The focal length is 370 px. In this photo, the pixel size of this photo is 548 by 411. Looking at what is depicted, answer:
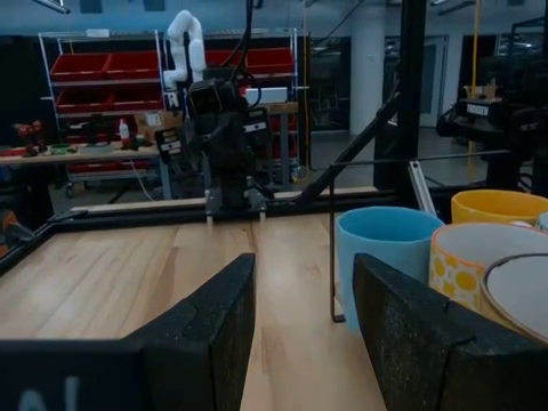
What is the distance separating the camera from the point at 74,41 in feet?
12.970

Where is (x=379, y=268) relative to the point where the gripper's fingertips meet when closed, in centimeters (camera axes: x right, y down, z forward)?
(1.6, -0.4, -1.5)

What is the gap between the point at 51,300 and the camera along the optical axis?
1.612ft

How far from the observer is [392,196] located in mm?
837

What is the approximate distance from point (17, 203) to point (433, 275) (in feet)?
8.648

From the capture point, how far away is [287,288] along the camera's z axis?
49.8 cm

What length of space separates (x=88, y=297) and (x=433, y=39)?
17.873 ft

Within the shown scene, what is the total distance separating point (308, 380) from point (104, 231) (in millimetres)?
561

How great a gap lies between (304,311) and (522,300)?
300 millimetres

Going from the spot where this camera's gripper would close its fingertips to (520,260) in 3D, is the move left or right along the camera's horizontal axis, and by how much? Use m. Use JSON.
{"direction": "right", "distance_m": 0.119}

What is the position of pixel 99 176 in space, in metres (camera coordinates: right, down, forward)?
(-1.870, -0.312, 3.982)

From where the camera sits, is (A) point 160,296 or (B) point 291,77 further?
(B) point 291,77

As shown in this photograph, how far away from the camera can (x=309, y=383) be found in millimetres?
335

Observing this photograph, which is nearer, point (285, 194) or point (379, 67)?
point (285, 194)

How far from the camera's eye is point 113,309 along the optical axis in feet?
1.521

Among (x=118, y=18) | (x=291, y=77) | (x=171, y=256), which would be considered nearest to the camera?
(x=171, y=256)

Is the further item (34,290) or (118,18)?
(118,18)

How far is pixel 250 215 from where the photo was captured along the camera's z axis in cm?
77.0

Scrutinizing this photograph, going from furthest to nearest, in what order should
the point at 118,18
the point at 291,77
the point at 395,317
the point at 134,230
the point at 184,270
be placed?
the point at 118,18 → the point at 291,77 → the point at 134,230 → the point at 184,270 → the point at 395,317

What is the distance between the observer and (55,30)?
162.92 inches

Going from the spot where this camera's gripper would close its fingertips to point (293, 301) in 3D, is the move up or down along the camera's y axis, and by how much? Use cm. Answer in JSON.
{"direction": "down", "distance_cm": 10.2}

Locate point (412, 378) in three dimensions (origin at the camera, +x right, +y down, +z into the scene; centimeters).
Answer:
(2.7, 3.4, 7.2)

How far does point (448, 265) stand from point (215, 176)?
1.915ft

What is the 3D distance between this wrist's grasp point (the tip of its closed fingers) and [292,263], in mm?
466

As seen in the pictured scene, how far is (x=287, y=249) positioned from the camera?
619 mm

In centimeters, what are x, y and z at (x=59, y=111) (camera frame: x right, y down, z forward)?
(-209.3, -92.1, 362.1)

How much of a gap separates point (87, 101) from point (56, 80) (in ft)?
1.170
